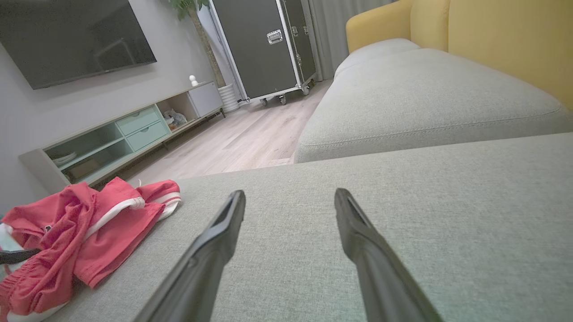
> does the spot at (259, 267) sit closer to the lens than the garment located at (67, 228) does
yes
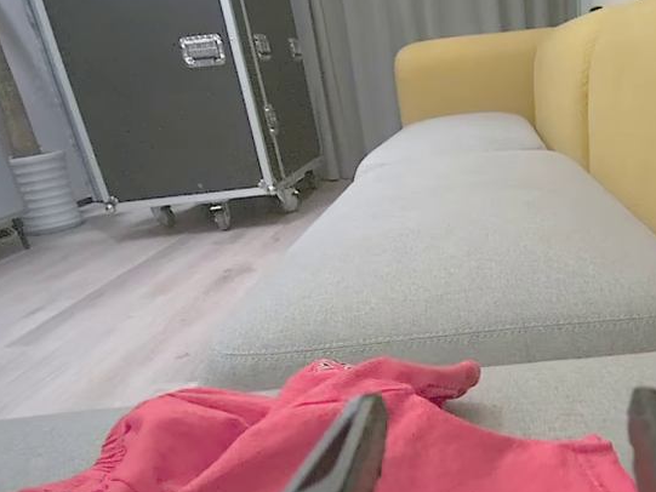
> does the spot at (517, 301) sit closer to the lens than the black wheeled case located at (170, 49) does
yes
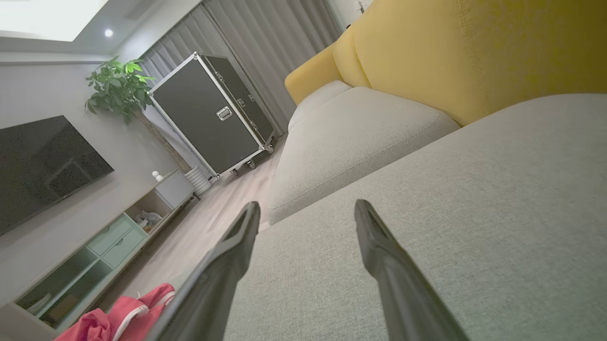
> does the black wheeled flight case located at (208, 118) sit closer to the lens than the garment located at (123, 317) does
no
